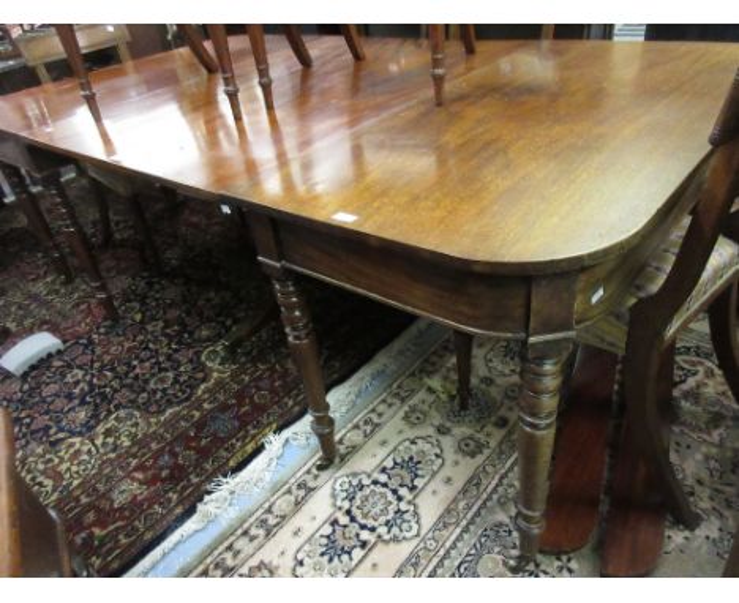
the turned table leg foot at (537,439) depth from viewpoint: 163.2 cm.
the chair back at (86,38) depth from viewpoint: 339.8 cm.
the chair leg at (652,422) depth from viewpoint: 188.2 cm.
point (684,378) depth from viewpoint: 242.4 cm.
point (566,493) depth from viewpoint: 208.8 cm.
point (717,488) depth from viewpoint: 208.9 cm.
